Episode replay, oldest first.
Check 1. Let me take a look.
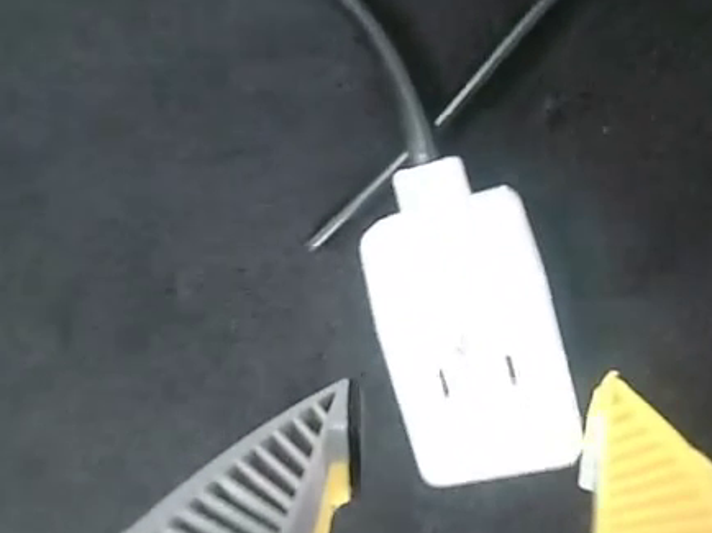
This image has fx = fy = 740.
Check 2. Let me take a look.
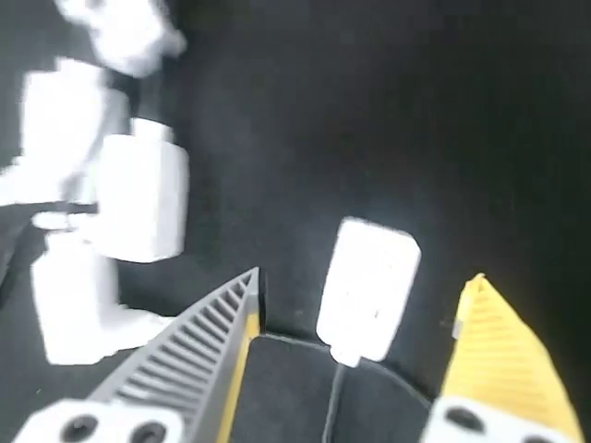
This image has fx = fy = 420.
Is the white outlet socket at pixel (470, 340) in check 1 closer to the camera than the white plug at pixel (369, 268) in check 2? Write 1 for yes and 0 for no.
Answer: 1
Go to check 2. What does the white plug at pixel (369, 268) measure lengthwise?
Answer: 2.5 inches
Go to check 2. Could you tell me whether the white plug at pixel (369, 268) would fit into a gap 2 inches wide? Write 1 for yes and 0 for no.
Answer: 1
